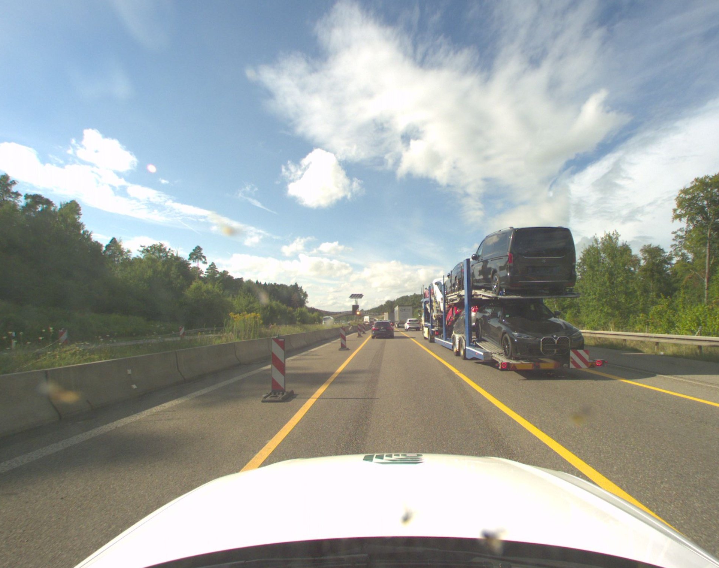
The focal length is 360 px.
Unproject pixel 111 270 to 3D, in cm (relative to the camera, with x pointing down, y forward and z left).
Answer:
(-203, 6585, 4161)

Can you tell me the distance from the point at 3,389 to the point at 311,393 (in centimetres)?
456

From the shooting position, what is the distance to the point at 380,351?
672 inches

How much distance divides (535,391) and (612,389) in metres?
1.59

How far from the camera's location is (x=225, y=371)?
38.4ft

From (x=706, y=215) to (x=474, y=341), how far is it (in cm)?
7460

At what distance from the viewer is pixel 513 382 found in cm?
796

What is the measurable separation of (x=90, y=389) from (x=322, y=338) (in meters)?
22.0

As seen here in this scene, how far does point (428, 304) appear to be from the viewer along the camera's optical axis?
24.2 m

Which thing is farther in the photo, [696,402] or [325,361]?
[325,361]

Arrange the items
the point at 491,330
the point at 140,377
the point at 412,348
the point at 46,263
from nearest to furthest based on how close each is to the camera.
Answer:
the point at 140,377, the point at 491,330, the point at 412,348, the point at 46,263

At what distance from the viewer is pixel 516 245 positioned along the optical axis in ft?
28.6

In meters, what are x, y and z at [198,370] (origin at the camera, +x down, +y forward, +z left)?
(2.40, 10.38, 4.42)

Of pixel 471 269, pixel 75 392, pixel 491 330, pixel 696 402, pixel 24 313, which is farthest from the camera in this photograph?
pixel 24 313

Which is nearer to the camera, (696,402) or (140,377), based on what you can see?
(696,402)

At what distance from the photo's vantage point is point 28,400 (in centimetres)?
582

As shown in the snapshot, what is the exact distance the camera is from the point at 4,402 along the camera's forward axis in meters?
5.48

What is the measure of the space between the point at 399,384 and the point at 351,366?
12.4 ft

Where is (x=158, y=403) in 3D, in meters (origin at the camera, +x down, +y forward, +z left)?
(2.23, 6.94, 3.70)

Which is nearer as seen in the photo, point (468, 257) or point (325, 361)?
point (468, 257)

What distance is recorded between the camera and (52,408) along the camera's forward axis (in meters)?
6.08

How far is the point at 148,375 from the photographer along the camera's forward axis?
8.51 meters

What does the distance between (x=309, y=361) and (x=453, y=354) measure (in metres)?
6.00
